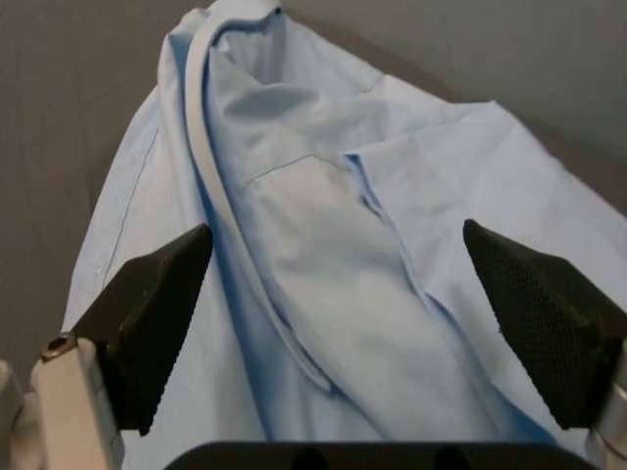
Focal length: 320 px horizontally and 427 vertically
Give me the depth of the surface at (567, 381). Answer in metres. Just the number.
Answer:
0.078
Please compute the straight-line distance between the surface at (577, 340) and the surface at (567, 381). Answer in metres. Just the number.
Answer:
0.009
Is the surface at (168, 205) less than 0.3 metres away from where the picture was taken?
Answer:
yes
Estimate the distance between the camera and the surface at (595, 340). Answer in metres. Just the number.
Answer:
0.071
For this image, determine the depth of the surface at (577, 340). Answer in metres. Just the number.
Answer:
0.074
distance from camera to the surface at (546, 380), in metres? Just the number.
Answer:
0.085
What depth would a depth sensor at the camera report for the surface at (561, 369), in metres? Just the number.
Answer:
0.079
